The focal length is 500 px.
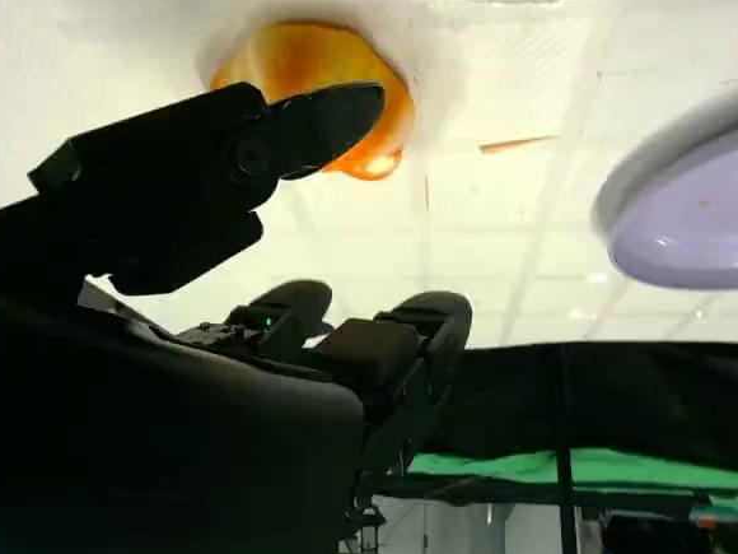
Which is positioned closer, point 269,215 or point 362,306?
point 269,215

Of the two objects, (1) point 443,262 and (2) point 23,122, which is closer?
(2) point 23,122

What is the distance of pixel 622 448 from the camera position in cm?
83.8

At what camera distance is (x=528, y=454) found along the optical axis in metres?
0.845

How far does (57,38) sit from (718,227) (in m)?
0.414

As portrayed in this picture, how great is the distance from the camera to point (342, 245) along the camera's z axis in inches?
16.51

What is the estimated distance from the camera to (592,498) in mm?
1181

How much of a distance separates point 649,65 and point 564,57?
4.1cm

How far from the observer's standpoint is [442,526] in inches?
78.60

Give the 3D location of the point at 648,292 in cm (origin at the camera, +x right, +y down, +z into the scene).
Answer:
(26.0, 1.4, 45.9)

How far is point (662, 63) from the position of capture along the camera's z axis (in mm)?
232

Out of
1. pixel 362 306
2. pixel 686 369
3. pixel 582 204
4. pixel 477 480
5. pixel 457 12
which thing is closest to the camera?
pixel 457 12

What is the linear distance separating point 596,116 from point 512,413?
0.700m

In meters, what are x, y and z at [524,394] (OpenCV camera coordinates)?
(0.276, 0.208, 0.877)

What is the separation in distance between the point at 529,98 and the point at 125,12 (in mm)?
197

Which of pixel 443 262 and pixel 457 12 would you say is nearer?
pixel 457 12

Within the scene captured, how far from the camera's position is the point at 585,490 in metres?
1.076

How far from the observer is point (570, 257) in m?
0.409

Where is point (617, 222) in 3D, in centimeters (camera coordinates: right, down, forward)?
(16.0, -3.5, 31.9)

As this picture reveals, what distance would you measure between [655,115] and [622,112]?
0.018m

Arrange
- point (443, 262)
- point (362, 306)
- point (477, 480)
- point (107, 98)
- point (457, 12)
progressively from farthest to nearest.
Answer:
point (477, 480) > point (362, 306) > point (443, 262) > point (107, 98) > point (457, 12)

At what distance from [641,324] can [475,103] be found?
390mm

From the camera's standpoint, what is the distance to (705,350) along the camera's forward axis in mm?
877
